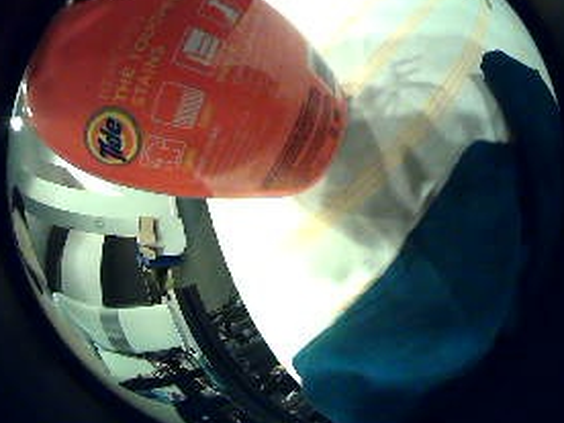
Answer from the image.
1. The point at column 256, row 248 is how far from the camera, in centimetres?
Roughly 17.3 cm
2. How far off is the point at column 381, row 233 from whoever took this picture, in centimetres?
Roughly 9.3 cm
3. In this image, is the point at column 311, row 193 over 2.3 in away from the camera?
Yes
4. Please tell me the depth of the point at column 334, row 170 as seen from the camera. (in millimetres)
Roughly 111 mm
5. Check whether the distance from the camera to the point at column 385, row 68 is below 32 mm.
No
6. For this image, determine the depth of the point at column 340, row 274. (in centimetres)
Roughly 11.3 cm
